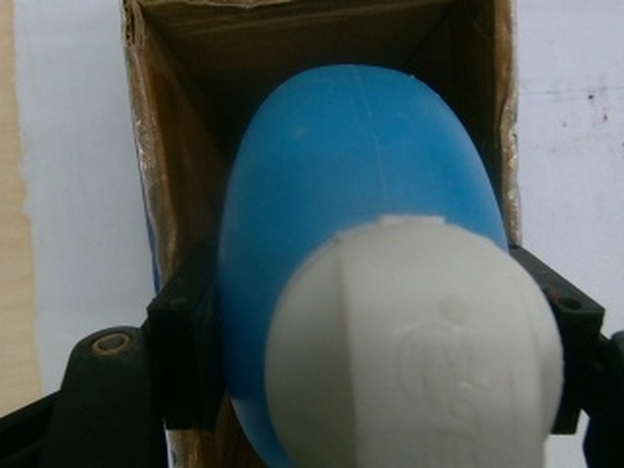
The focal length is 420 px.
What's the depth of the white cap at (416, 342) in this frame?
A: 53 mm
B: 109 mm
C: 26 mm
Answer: A
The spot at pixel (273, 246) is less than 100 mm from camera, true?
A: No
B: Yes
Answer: B
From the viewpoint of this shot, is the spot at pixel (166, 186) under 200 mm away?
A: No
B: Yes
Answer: B
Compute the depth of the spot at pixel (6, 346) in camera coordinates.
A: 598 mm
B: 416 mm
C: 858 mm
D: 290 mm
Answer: D
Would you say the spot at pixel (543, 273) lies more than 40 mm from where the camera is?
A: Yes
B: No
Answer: A
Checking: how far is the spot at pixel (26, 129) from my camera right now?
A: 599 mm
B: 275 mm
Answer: B
